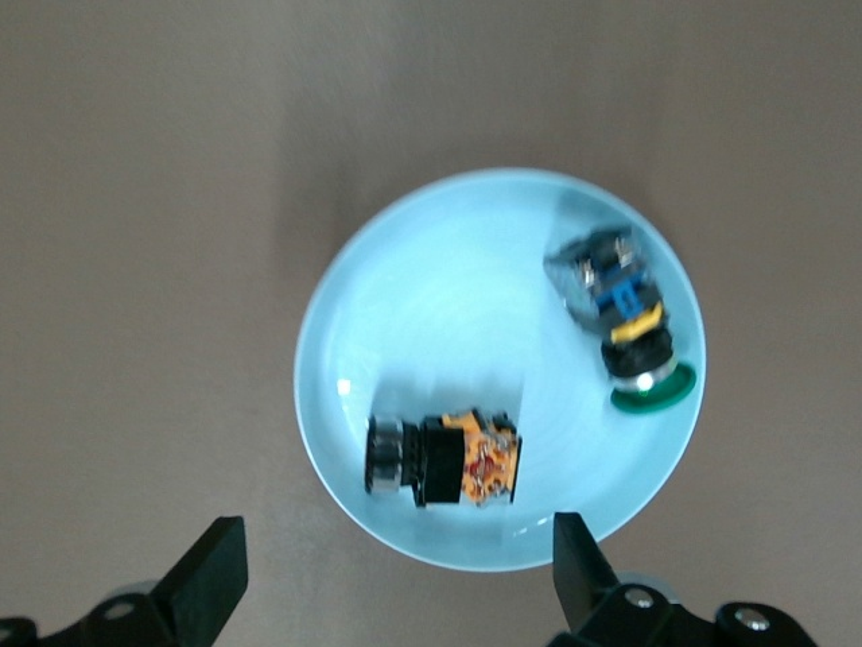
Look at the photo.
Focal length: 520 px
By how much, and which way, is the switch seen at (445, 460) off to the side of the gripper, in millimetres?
14 to the right
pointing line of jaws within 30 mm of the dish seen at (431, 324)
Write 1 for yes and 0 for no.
0
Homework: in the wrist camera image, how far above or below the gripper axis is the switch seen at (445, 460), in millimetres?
4 up
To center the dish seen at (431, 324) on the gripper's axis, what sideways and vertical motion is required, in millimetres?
9 to the right and 58 up
